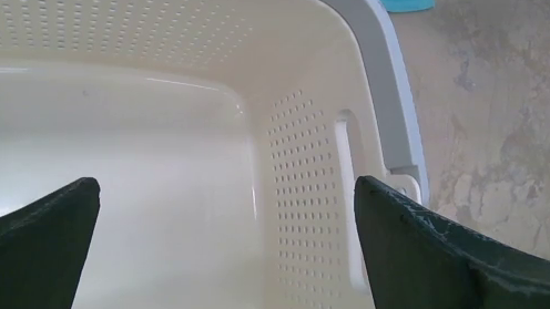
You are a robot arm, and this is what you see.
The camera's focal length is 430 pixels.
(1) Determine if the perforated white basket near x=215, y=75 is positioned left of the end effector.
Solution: Yes
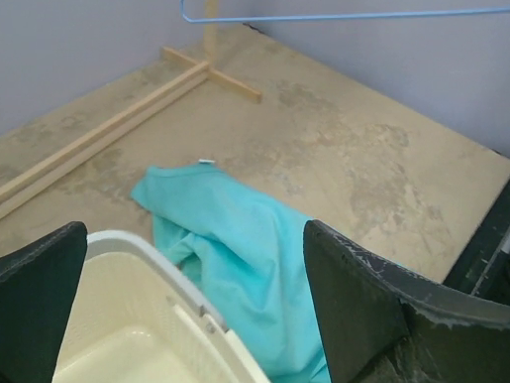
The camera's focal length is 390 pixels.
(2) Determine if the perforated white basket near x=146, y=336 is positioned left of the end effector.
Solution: Yes
